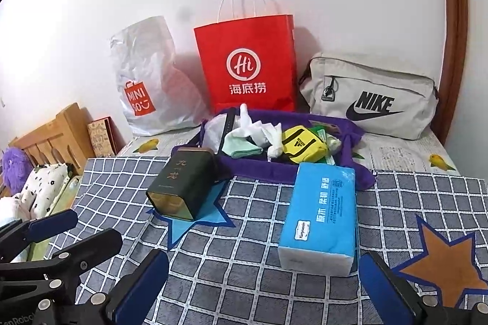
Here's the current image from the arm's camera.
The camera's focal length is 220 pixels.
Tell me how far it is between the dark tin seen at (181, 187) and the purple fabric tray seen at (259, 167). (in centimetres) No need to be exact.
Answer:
About 14 centimetres.
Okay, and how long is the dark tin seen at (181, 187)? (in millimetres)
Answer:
About 137 millimetres.
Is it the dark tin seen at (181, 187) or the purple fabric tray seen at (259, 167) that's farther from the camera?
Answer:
The purple fabric tray.
